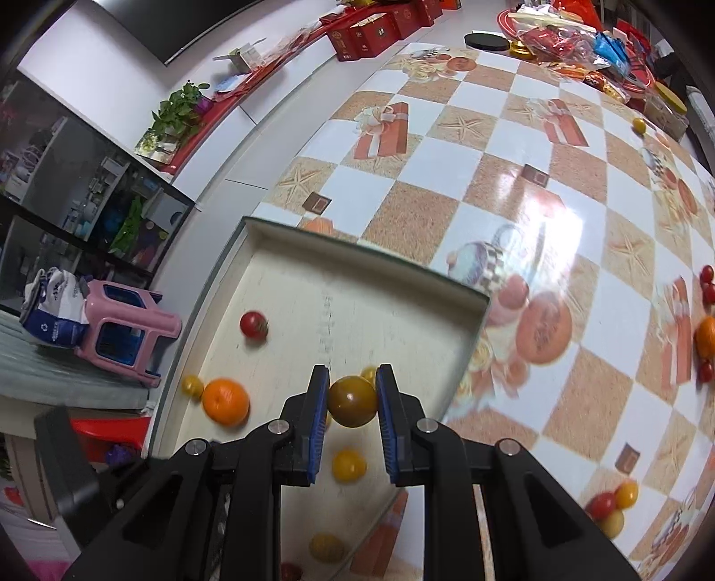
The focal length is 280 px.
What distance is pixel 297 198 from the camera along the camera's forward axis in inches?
9.93

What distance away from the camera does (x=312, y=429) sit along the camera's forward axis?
7.9cm

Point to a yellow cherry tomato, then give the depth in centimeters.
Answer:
(352, 401), 10.9 centimeters

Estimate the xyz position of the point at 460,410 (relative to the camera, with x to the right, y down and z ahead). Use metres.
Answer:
(0.071, 0.068, 0.159)

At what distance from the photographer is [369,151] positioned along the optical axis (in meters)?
0.243

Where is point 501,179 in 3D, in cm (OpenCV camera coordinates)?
(12.9, -10.7, 19.1)

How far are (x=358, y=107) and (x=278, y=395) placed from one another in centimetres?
32.0

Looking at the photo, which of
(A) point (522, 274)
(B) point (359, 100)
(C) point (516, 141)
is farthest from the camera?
(B) point (359, 100)

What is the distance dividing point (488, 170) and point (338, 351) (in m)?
0.199

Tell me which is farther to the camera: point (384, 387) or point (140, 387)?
point (140, 387)

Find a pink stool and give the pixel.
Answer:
[125,331]

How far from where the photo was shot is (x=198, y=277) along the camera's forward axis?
3.666 ft

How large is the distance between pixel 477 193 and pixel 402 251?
0.270ft

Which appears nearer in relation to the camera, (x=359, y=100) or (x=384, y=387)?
(x=384, y=387)

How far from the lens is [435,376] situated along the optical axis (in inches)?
6.64

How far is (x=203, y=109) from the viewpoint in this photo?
107.0 cm

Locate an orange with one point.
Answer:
(707, 338)

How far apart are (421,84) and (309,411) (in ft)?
1.205

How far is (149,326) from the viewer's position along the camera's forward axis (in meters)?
0.946

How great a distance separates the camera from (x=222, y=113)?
1042mm
